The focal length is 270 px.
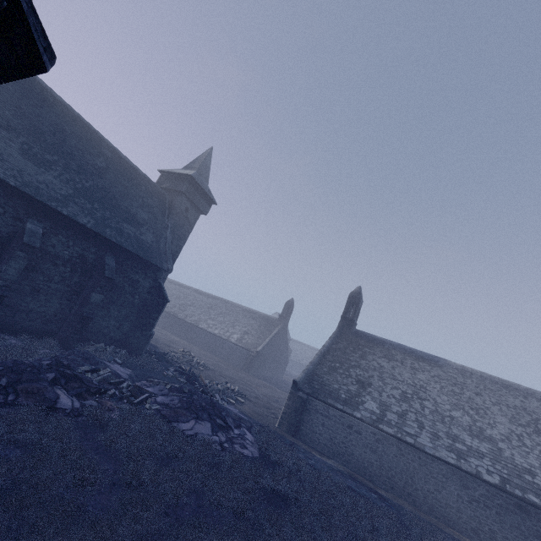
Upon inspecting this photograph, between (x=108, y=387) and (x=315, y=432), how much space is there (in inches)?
499

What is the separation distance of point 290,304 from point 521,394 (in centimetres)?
3005

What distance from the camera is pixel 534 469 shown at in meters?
14.3

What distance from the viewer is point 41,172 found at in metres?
14.1

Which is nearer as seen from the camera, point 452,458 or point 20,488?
point 20,488

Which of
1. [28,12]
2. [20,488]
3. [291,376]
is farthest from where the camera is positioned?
[291,376]

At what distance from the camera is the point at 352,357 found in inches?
856

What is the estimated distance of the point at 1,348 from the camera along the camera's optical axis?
11.5 metres

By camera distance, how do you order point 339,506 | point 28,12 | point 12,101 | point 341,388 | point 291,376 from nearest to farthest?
point 28,12, point 339,506, point 12,101, point 341,388, point 291,376

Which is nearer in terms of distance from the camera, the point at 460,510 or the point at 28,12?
the point at 28,12

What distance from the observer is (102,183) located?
17734 millimetres

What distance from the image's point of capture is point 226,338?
134 feet

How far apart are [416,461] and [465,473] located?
90.6 inches

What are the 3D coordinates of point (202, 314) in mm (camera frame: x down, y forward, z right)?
(7509, 46656, -11737)

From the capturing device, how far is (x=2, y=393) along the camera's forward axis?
874 centimetres

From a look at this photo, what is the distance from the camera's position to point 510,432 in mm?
16219

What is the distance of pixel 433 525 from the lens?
13.2 metres

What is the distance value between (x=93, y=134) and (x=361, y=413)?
995 inches

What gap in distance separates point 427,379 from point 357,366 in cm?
489

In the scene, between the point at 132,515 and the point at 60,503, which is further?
the point at 132,515

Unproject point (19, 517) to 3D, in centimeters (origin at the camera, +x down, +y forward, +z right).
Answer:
(453, 495, -459)

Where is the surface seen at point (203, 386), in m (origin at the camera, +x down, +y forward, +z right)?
(8.37, 19.48, -4.84)

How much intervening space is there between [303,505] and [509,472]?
1216 cm
